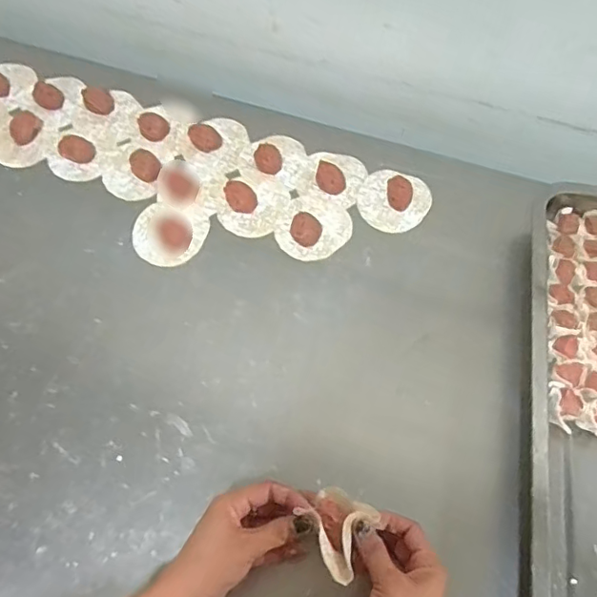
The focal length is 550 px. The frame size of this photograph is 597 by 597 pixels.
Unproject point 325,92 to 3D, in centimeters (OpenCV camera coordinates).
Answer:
(3.5, -26.1, 71.7)

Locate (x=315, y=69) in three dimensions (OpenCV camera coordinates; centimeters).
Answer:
(2.2, -28.6, 70.7)

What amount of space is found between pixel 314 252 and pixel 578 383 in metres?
0.296

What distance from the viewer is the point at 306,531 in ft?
1.424

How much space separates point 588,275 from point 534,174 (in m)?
0.157

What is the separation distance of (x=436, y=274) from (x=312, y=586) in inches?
12.92

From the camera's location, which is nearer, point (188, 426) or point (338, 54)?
point (188, 426)

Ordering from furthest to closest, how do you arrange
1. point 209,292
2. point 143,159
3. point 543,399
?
point 143,159 → point 209,292 → point 543,399

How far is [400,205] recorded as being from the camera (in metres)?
0.626

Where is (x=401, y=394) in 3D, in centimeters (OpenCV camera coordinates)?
(10.2, 9.5, 53.8)

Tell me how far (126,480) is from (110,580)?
3.27 inches

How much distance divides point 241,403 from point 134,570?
0.560 ft

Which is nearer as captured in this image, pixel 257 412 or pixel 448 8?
pixel 257 412

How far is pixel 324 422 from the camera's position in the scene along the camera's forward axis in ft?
1.719

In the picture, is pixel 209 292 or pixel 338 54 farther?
pixel 338 54

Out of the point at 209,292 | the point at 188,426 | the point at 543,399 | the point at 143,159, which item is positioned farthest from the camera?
the point at 143,159

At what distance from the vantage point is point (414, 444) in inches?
20.38

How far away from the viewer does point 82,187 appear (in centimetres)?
65.6

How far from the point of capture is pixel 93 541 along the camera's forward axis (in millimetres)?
482

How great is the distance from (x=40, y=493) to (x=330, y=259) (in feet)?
1.186

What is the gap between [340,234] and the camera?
0.619 metres

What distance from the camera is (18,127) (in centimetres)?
69.7

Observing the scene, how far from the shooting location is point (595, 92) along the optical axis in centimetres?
60.9
